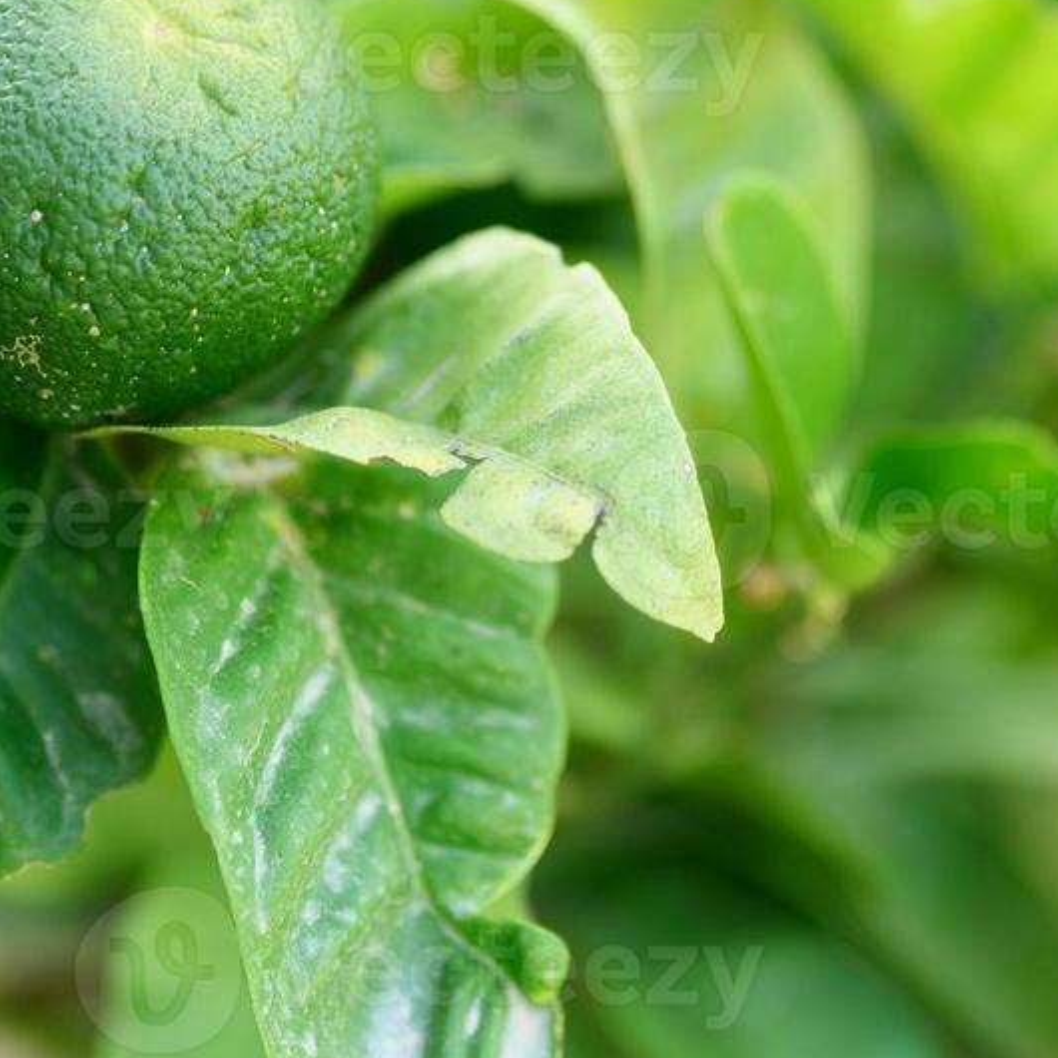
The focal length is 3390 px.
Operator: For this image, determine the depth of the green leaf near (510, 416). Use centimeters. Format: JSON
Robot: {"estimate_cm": 30.4}
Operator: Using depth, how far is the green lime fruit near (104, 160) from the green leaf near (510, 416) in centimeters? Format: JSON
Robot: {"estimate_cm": 4.3}
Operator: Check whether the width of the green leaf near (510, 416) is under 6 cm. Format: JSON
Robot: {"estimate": true}
